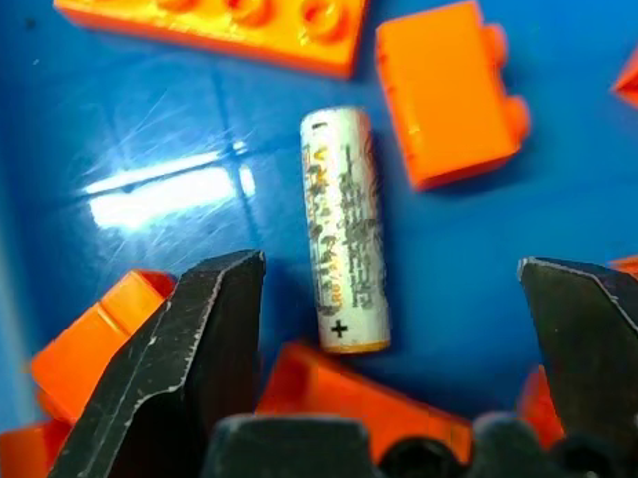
The small orange block at (449, 91) sits 0.10 m from the camera.
From where the picture was taken, the silvery battery at (345, 229) is about 0.10 m away.
From the viewpoint of this photo, the spot at pixel (306, 186) is 0.11 m away.
The distance of the small orange block at (449, 91) from the spot at pixel (441, 435) is about 0.06 m.
